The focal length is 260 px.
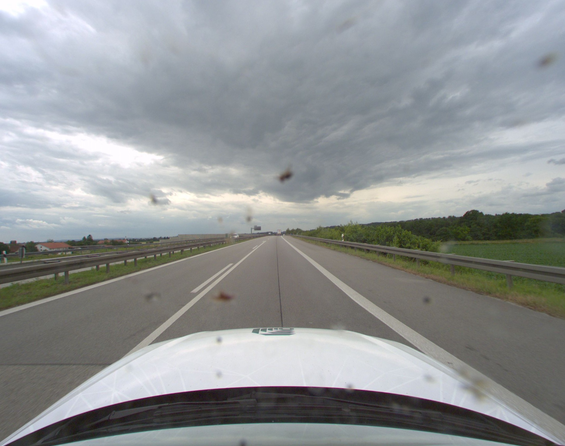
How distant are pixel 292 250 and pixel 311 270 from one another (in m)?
10.9

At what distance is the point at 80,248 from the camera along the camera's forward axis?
3068 centimetres

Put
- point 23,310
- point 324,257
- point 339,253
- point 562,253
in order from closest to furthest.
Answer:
1. point 23,310
2. point 324,257
3. point 339,253
4. point 562,253

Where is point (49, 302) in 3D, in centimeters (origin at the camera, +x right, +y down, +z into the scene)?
(-527, 178, 549)

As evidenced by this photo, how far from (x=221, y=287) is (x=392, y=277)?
544 centimetres

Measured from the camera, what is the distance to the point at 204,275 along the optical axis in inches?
359

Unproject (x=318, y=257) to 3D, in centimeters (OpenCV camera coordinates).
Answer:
(208, 204, 1513)

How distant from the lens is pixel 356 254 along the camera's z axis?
15.8 metres

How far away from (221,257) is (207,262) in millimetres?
2509

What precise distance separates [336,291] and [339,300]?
0.73 meters

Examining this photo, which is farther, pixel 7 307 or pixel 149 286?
pixel 149 286

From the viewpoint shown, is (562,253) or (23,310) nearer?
(23,310)

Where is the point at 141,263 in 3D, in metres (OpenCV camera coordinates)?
(-7.01, 2.04, 12.37)

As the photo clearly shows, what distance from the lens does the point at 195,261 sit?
1361cm

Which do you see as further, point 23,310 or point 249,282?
point 249,282

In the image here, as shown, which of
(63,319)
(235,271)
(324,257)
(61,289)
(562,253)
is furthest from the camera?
(562,253)

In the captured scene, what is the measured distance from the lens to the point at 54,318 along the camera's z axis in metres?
4.40

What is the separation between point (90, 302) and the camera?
5505 millimetres

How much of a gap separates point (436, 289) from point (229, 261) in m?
9.60

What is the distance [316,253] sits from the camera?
18.4 meters

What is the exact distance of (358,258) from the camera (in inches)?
564

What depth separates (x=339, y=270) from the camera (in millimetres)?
10126

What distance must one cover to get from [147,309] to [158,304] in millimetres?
397
